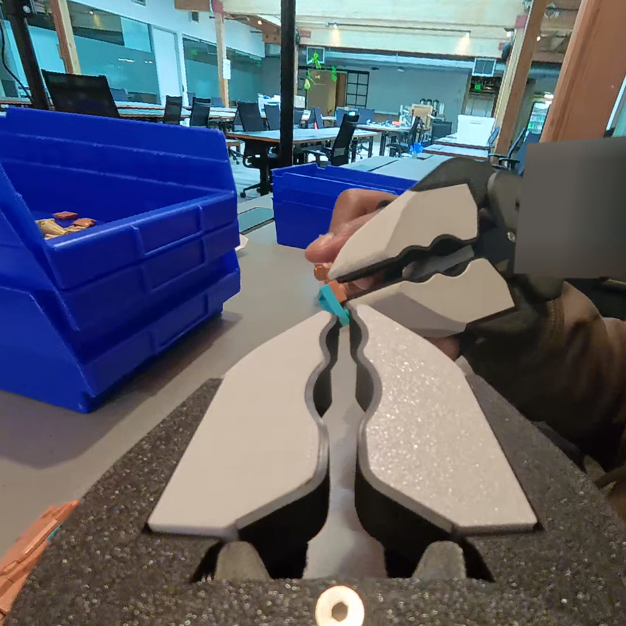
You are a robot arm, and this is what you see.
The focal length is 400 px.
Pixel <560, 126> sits 138.4 cm from the camera.
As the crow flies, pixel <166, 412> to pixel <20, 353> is 9.9 cm.
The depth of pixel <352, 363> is 37.1 cm.
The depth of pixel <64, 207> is 47.0 cm.
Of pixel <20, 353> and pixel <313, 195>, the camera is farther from pixel <313, 195>.
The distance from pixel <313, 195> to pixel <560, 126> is 110.4 cm.
